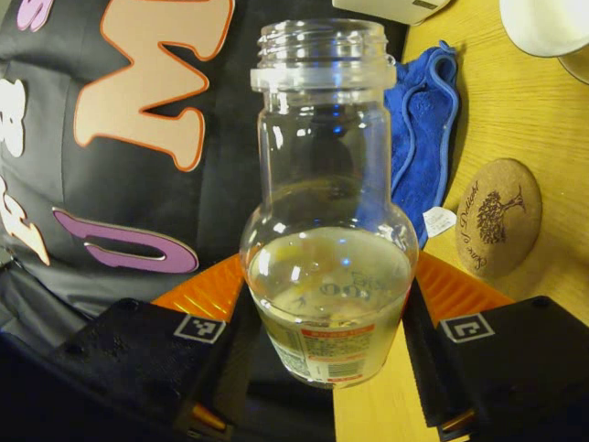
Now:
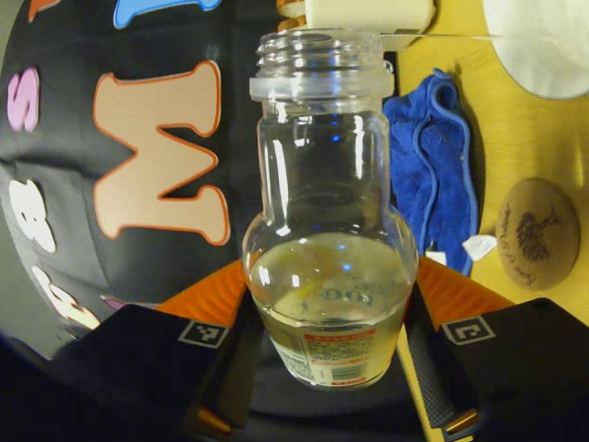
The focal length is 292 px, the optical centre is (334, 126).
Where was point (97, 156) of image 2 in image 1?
[92, 62]
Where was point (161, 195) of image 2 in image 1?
[143, 109]
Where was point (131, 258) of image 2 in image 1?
[94, 170]
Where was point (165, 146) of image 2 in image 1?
[162, 63]
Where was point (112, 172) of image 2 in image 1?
[102, 79]
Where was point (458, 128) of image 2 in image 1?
[448, 100]
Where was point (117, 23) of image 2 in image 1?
out of view
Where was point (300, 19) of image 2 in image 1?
out of view
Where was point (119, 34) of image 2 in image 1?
out of view
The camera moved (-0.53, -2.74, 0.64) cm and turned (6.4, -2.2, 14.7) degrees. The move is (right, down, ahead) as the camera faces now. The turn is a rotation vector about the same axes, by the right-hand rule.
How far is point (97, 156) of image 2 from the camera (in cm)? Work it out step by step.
Same point in image 1: (92, 62)
Lens distortion: too large to triangulate
Depth ~ 43.8 cm
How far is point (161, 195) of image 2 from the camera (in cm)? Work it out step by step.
Same point in image 1: (143, 109)
Lens distortion: too large to triangulate
Depth ~ 44.8 cm
